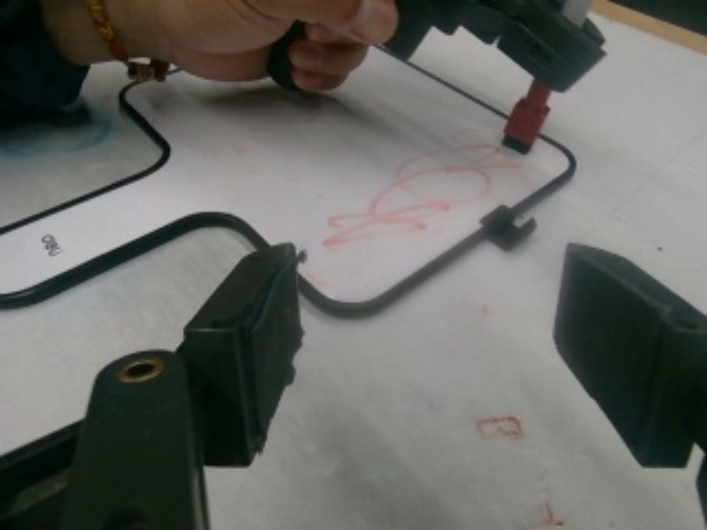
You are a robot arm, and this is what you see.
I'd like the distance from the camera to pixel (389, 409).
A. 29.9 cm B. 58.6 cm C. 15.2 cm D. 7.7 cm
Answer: C. 15.2 cm
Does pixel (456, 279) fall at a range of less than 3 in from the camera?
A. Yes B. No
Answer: B. No
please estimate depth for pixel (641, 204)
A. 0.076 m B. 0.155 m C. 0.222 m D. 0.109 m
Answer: C. 0.222 m
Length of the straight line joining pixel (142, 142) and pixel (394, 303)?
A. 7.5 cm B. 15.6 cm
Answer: B. 15.6 cm
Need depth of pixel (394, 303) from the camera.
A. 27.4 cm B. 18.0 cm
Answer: B. 18.0 cm
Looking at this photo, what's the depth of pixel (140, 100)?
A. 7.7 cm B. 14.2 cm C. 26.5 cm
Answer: C. 26.5 cm
